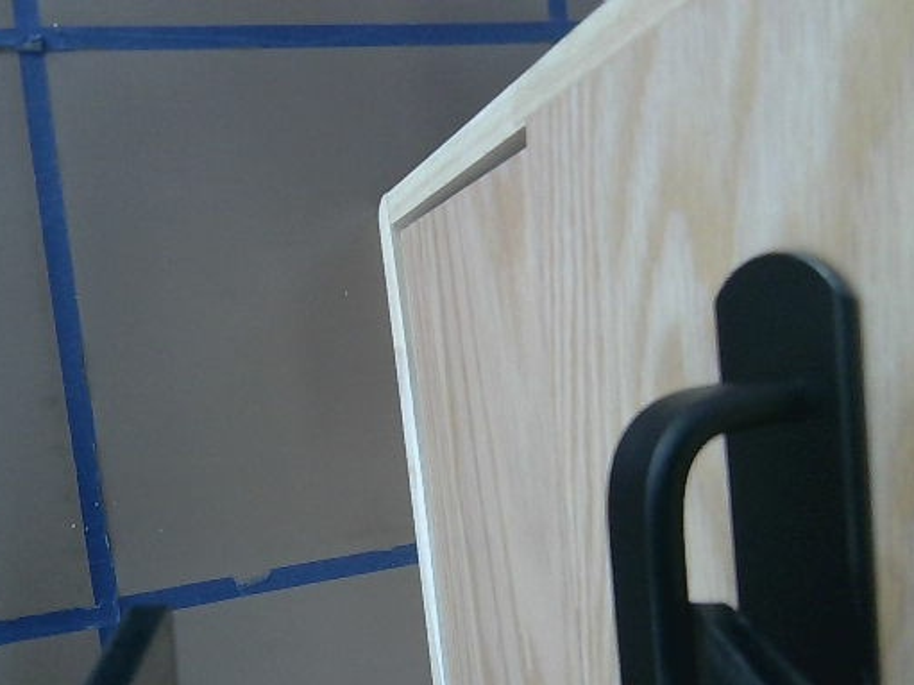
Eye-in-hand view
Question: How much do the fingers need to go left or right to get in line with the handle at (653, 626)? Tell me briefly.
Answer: Just about 3.7 centimetres right.

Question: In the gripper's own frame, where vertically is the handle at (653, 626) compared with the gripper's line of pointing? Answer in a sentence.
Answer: Move 0.9 centimetres up.

